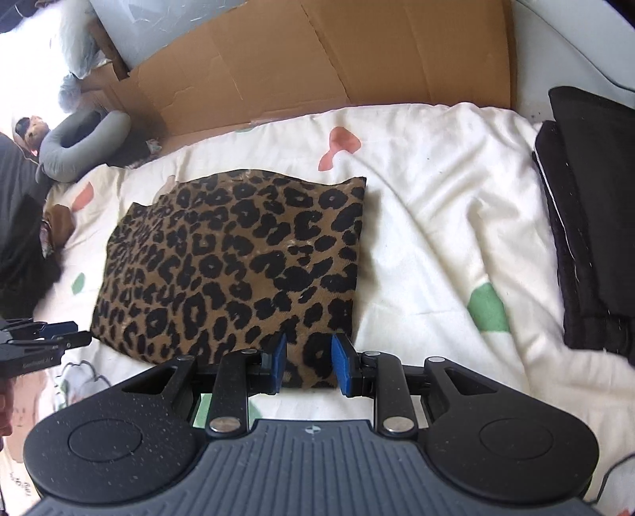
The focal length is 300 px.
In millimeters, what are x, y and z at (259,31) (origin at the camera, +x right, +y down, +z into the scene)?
(-83, -348, 324)

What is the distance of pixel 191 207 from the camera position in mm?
274

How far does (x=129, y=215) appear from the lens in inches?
14.81

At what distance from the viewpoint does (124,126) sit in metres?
0.548

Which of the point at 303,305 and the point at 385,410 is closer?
the point at 385,410

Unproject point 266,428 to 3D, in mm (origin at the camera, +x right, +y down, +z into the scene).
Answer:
(-10, 33, 56)

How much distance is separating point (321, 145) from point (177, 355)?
0.272 m

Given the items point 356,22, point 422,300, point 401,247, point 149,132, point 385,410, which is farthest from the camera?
point 149,132

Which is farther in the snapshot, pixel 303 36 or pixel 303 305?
pixel 303 36

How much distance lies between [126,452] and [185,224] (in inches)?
9.81

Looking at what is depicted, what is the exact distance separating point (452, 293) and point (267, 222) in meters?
0.155

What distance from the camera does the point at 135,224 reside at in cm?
36.2

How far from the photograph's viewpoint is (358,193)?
0.236m

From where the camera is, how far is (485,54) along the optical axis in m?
0.220

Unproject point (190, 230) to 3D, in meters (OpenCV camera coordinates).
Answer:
(-0.116, -0.037, 0.256)

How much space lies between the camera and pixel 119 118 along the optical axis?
538 mm

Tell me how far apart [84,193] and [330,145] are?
543 millimetres

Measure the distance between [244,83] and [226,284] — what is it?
395mm

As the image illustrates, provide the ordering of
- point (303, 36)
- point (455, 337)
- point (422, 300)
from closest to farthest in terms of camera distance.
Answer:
point (455, 337) → point (422, 300) → point (303, 36)

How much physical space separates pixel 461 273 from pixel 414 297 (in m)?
0.037

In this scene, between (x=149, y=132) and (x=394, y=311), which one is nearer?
(x=394, y=311)

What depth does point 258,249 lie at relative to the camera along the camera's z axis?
9.14 inches

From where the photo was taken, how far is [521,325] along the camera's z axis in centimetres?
14.7
